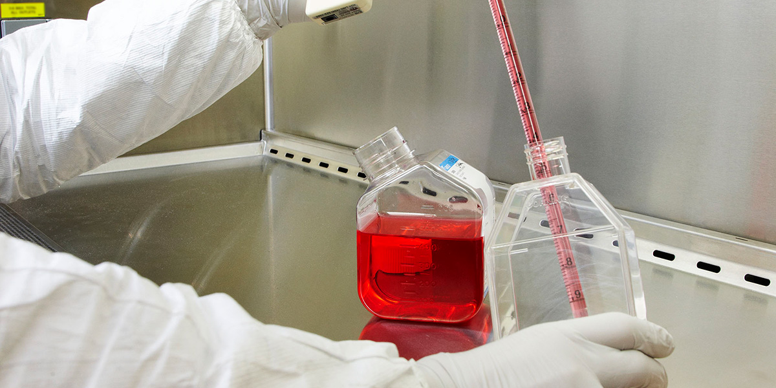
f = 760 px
The flask with red liquid at (420, 233) has a depth from the camera of 517 millimetres.
From the camera, the flask neck at (385, 155) is more distant than the point at (244, 331) by 154 millimetres.
The estimated depth of the point at (556, 279) from the camera is 502 millimetres.
The z-distance from the camera to the cell culture flask at (542, 249) is 506 millimetres.
The point at (586, 238) sits 503 millimetres from the camera.
The point at (403, 266) has a depth from the camera of 517 millimetres.
